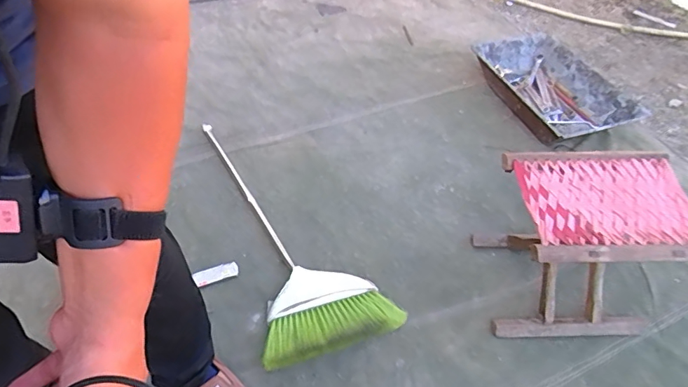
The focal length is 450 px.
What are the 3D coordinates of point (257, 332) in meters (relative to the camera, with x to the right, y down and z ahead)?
(-0.177, 0.285, 0.917)

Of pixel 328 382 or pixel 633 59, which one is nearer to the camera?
pixel 328 382

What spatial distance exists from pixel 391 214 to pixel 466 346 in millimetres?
354

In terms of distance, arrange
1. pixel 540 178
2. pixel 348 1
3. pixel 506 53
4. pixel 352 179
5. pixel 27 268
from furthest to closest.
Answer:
pixel 348 1, pixel 506 53, pixel 352 179, pixel 27 268, pixel 540 178

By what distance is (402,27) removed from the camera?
1.71 meters

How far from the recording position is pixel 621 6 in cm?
167.8

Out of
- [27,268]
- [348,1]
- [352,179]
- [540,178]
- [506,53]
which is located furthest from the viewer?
[348,1]

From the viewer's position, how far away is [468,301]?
965 mm

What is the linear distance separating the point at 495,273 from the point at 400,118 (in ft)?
1.87

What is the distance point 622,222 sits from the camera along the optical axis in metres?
0.73

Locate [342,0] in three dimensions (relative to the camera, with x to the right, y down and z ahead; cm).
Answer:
(-0.7, -79.6, 184.6)

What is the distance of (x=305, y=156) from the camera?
1266mm

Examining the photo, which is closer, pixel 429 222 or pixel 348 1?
pixel 429 222

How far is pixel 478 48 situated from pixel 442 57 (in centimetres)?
14.4

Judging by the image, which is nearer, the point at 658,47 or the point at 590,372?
the point at 590,372

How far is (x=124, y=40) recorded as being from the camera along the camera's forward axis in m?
0.27

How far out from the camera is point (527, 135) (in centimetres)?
127.1

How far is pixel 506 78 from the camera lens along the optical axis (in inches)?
54.30

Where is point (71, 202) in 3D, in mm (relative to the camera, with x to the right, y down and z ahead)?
(-180, 6, 296)

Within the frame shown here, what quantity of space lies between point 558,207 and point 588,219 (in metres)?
0.05

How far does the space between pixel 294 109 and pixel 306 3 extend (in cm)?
68.2

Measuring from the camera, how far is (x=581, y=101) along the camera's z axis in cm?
131.8

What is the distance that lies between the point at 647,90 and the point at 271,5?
4.520ft
